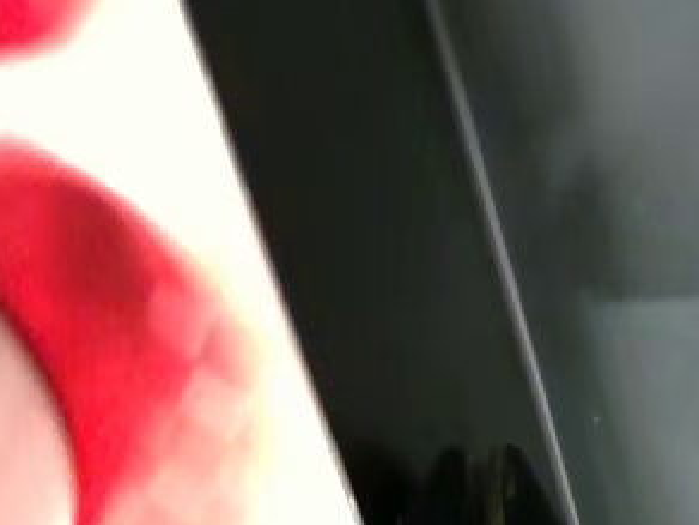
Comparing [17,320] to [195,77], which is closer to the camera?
[195,77]

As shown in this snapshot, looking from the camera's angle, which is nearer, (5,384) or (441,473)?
(441,473)

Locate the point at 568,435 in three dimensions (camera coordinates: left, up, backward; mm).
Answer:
(-35, -28, -124)

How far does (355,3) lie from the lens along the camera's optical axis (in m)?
0.103

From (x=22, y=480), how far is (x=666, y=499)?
11.2cm

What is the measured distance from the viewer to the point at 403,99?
0.354ft

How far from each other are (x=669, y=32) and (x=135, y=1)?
0.274 feet

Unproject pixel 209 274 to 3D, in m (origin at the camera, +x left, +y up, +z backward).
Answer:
(0.024, -0.002, -0.142)

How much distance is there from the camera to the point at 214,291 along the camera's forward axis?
0.143 metres

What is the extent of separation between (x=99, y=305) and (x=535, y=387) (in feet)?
0.272

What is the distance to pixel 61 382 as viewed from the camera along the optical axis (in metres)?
0.167

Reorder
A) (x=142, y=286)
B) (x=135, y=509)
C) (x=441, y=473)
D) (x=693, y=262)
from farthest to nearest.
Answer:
(x=135, y=509) > (x=142, y=286) > (x=693, y=262) > (x=441, y=473)

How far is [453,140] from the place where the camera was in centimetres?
11.3

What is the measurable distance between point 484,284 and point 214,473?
0.072 m

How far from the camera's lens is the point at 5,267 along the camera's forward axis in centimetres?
16.1

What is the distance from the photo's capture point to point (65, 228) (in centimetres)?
15.2

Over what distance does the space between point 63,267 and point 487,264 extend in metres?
0.083

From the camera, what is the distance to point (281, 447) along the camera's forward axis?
149mm

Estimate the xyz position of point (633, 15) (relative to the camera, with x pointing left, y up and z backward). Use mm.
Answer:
(-38, 33, -97)

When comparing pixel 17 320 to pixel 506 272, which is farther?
pixel 17 320

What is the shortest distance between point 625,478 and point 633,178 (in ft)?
0.161

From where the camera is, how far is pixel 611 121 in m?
0.103

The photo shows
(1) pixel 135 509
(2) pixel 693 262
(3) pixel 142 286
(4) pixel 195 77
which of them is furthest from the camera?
(1) pixel 135 509
